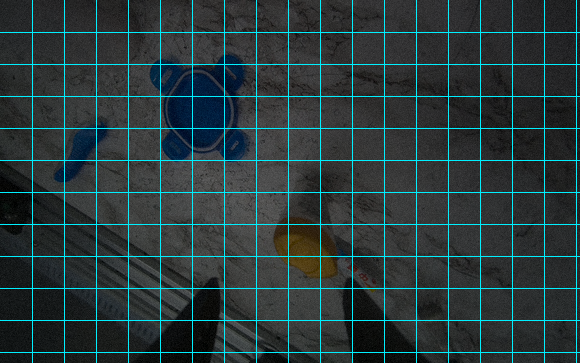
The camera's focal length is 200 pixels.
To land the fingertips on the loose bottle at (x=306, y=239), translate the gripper 0.5 in right, 0.2 in up and 1.0 in forward.
